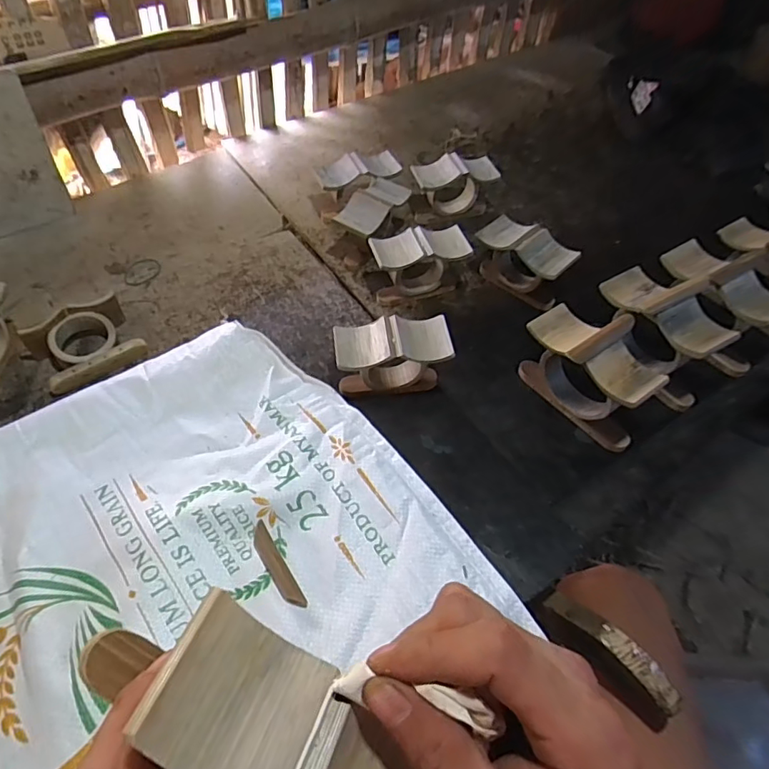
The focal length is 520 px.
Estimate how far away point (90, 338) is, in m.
0.543
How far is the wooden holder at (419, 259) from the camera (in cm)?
61.9
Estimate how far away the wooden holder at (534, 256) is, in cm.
62.3
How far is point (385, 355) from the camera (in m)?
0.497
